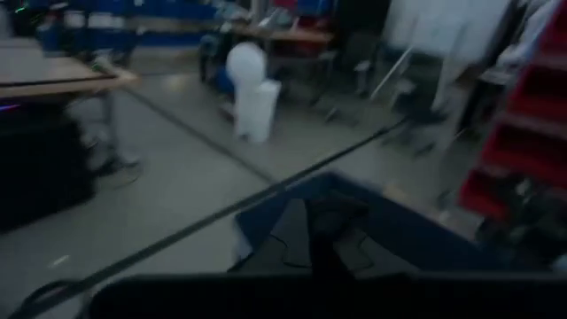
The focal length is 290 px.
The distance of the surface at <454, 279> from the surface at <304, 224> is about 1.9 inches.
Of the pair the surface at <248, 128> and the surface at <546, 221>, the one farther out is the surface at <248, 128>.
The surface at <472, 242> appears at a camera distance of 17.5 inches.
From the viewpoint of this photo, the surface at <454, 279> is 1.4 inches away.
The surface at <493, 187> has a depth from the camera of 35.7 inches.
